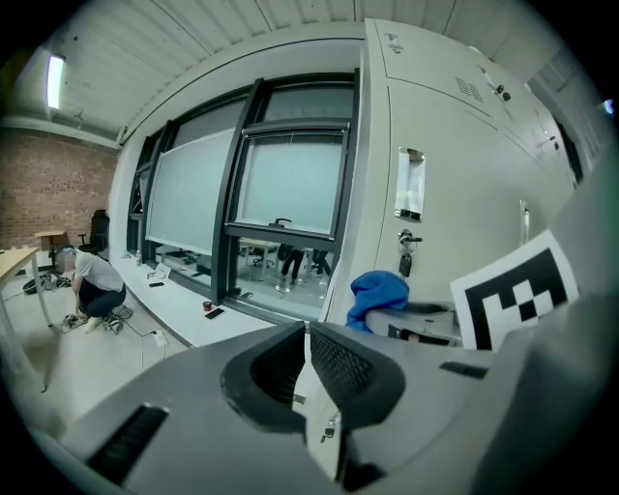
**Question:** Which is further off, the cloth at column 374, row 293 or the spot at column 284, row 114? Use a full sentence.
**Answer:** Of the two, the cloth at column 374, row 293 and the spot at column 284, row 114, the farther is the spot at column 284, row 114.

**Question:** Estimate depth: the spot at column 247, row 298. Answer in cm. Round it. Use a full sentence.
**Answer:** The spot at column 247, row 298 is at a depth of 126 cm.

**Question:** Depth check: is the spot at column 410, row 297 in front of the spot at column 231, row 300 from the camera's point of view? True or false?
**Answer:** true

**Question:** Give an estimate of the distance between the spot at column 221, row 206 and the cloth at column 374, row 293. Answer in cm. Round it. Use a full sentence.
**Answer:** The segment joining the spot at column 221, row 206 and the cloth at column 374, row 293 has a length of 121 cm.

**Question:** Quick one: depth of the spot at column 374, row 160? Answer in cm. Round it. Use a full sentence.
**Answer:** Along the camera's viewing axis, the spot at column 374, row 160 is 17 cm out.

